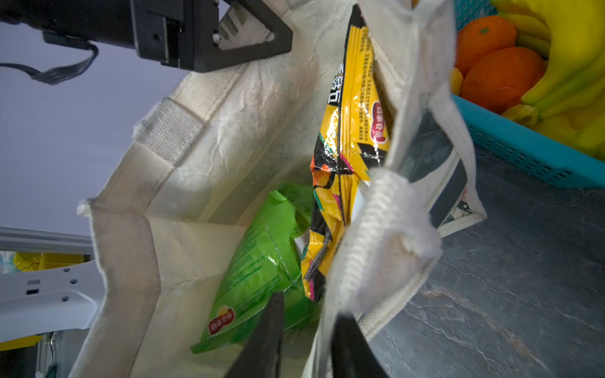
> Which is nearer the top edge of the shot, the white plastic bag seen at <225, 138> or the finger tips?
The white plastic bag seen at <225, 138> is closer to the top edge than the finger tips.
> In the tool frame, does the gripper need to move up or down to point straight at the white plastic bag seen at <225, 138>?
Go up.
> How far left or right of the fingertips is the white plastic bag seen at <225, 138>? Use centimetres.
My estimate is 6.3 cm to the left.
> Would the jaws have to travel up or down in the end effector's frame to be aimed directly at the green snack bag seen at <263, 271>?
Move down.
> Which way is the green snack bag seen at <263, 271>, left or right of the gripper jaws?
Going by the photo, left.
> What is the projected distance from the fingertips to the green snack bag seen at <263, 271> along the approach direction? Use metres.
0.059 m more.
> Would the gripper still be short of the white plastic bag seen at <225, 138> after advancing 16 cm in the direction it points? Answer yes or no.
No
